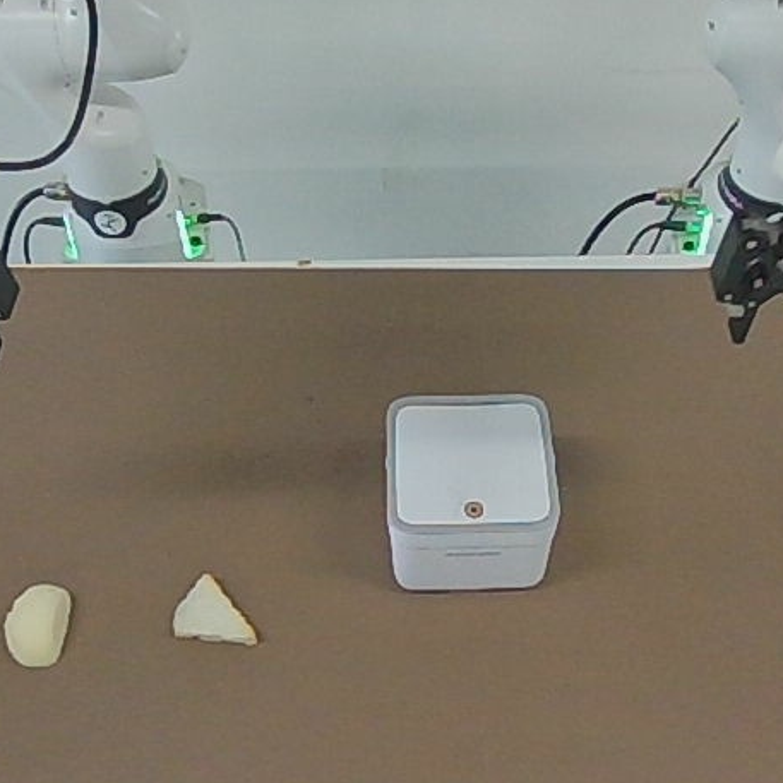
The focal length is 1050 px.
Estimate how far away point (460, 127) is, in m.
1.850
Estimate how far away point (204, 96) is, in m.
1.771
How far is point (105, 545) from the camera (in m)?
1.014
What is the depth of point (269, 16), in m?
1.658
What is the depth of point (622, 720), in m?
0.920
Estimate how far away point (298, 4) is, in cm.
163.7
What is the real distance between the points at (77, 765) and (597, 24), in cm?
137.3
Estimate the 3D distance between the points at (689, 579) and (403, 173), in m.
1.171
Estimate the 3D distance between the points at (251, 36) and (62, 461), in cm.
92.1
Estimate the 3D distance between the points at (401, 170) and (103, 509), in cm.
109.0
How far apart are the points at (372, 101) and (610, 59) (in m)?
0.404
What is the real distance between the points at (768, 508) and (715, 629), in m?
0.153
